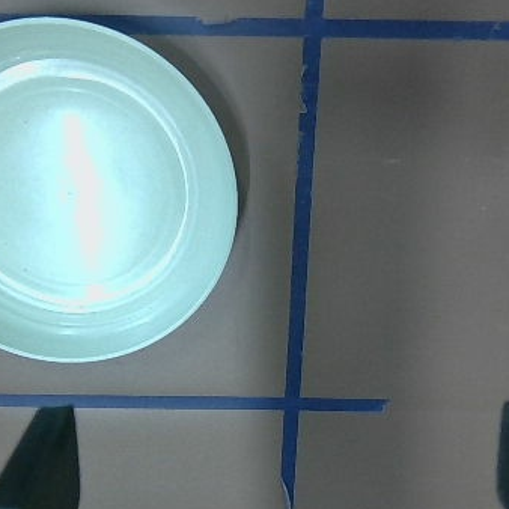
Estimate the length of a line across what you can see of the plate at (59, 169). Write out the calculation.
Real span ≈ 19.5 cm
Opposite edges: (58, 18), (58, 360)
Span in pixels = 360 - 18 = 342 px
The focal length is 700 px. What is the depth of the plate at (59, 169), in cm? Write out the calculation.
Depth = focal length × real span / span in pixels = 700 × 19.5 / 342 = 39.9 cm
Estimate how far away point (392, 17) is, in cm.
38.1
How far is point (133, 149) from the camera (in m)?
0.40
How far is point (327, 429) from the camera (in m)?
0.47
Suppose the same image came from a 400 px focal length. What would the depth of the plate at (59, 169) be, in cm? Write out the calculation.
Depth = focal length × real span / span in pixels = 400 × 19.5 / 342 = 22.8 cm
